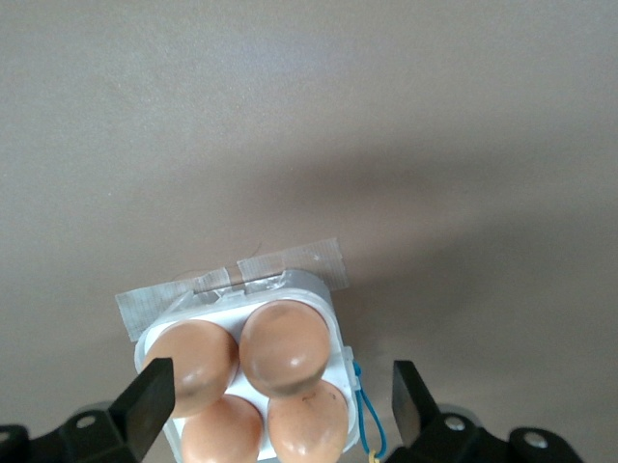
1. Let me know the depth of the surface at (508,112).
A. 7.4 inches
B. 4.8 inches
A
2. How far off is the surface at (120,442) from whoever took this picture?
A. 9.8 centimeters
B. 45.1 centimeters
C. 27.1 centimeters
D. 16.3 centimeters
A
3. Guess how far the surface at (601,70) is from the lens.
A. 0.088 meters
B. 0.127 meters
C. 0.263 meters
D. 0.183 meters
D
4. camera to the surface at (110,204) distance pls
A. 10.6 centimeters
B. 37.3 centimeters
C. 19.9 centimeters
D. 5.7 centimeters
C
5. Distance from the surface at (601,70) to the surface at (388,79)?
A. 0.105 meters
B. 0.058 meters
A
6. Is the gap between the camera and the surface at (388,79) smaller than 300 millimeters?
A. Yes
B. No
A
